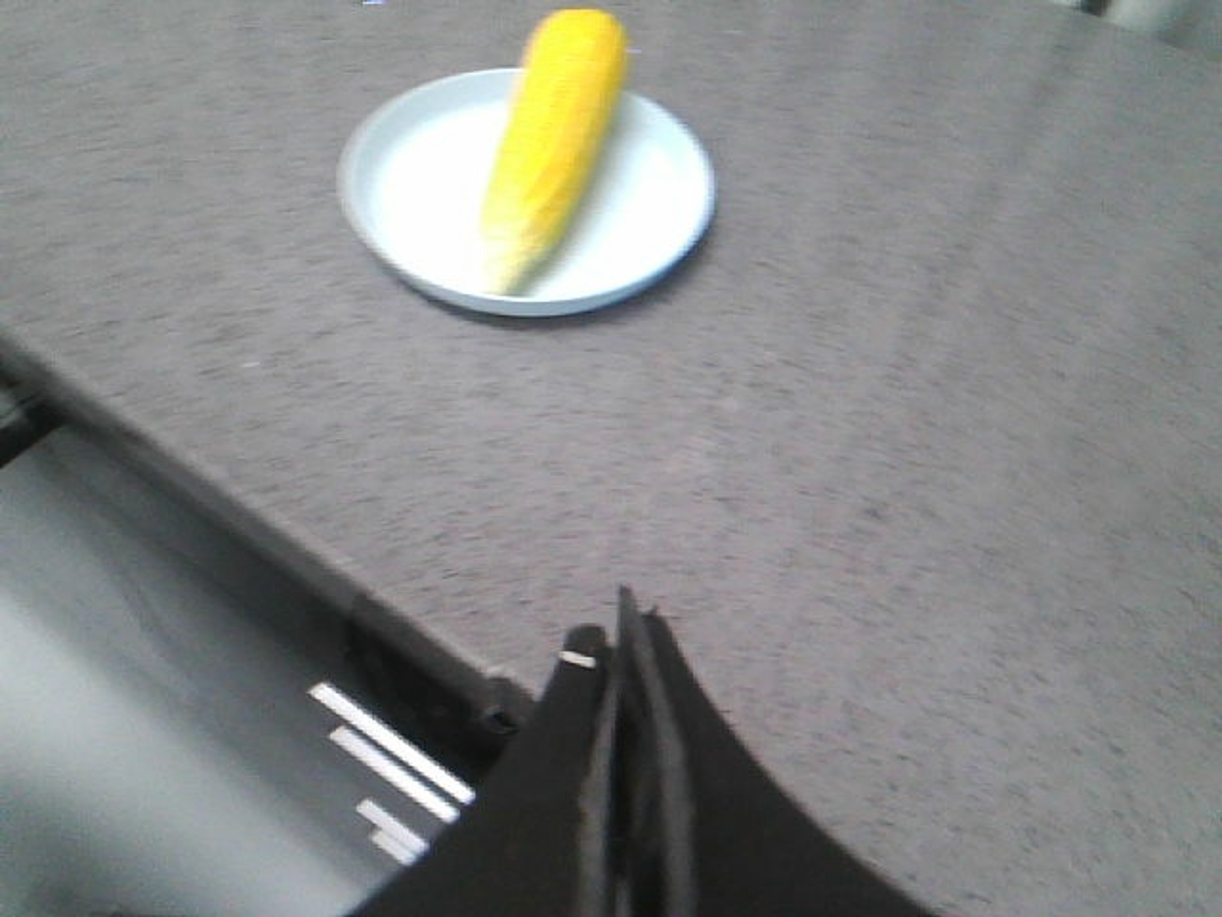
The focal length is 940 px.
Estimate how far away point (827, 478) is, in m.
0.403
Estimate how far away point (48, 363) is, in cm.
40.6
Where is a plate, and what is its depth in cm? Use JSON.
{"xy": [417, 161], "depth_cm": 49.9}
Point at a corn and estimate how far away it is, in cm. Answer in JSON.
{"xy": [575, 62], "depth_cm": 47.2}
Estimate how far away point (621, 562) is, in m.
0.370
